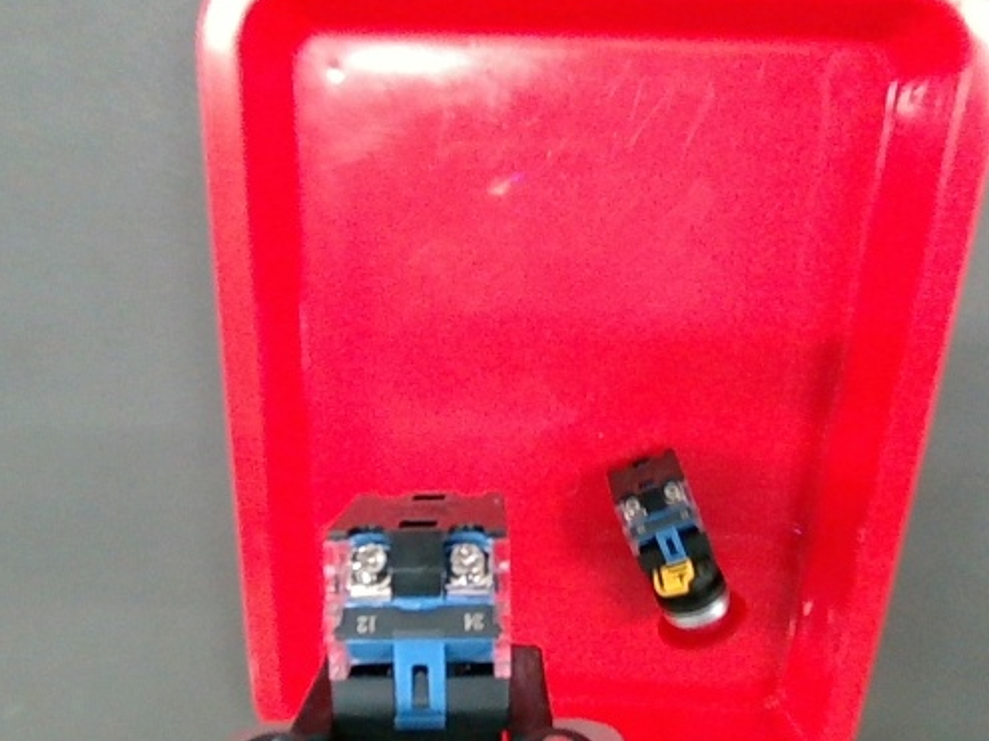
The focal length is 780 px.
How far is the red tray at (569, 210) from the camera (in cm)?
28.7
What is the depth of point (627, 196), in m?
0.291
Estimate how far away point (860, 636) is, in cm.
31.6
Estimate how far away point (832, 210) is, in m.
0.288
